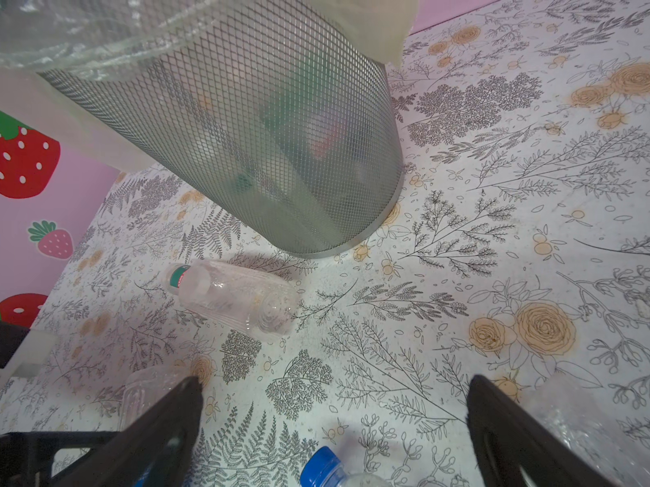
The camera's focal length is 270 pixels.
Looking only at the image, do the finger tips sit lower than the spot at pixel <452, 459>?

no

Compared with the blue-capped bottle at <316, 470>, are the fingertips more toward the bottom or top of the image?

top

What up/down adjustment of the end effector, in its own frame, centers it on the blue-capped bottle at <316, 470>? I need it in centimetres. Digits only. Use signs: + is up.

-14.2

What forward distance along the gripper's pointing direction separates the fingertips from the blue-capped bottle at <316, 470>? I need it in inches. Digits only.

1.8

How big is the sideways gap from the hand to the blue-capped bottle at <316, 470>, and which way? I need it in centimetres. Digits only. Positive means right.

-1.4

